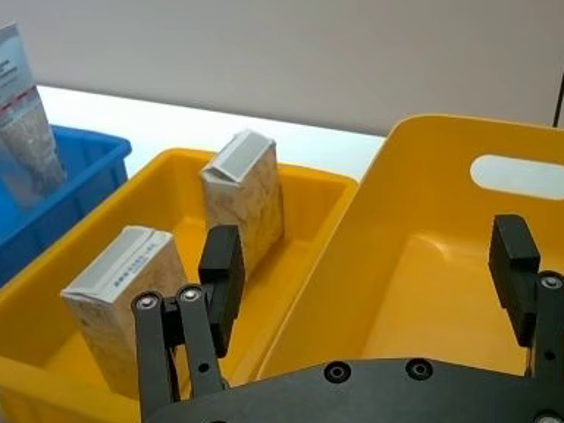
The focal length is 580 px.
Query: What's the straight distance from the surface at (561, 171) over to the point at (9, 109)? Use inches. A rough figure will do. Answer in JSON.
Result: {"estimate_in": 21}
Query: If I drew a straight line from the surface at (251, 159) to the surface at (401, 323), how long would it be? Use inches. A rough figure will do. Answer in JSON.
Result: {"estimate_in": 7}
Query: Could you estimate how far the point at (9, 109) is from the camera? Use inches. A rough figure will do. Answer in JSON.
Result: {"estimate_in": 19}
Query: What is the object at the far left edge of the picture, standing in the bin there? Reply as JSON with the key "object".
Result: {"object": "clear plastic bag with a printed label"}
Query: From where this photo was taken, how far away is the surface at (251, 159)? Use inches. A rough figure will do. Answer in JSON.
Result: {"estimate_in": 17}
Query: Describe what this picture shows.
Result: A black robot gripper is held over a yellow bin containing two small boxes, with an empty yellow container to the right and a blue bin holding a clear bag to the left.
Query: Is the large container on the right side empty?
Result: Yes, the large container on the right has nothing visible inside it.
